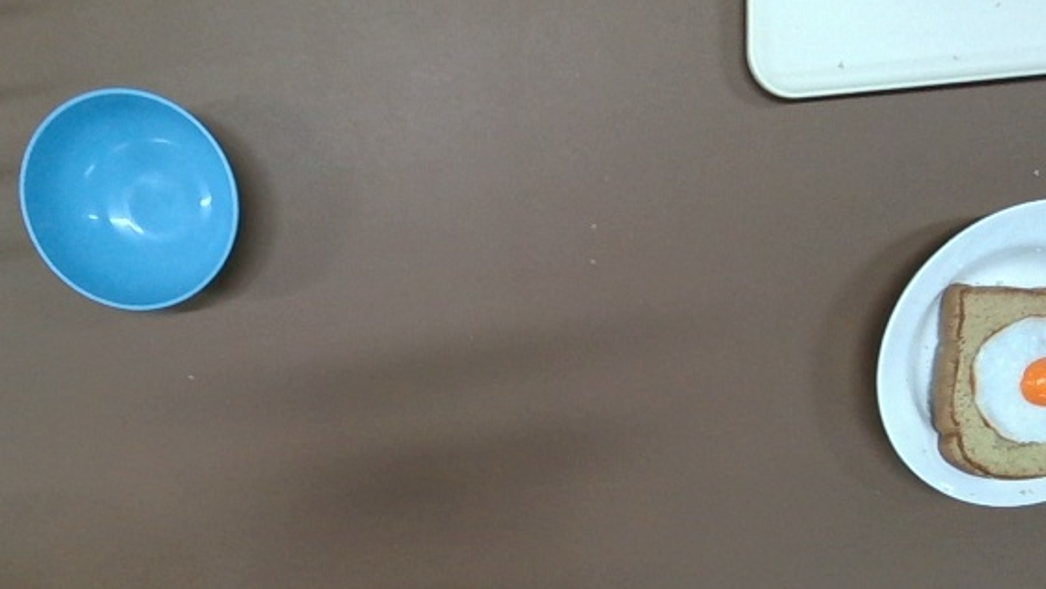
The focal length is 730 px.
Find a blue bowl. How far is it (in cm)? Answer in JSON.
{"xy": [126, 180], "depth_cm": 48.5}
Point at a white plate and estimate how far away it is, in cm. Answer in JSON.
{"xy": [998, 249], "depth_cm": 49.3}
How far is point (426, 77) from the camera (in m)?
0.484
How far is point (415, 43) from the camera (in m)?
0.479
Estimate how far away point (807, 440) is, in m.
0.546
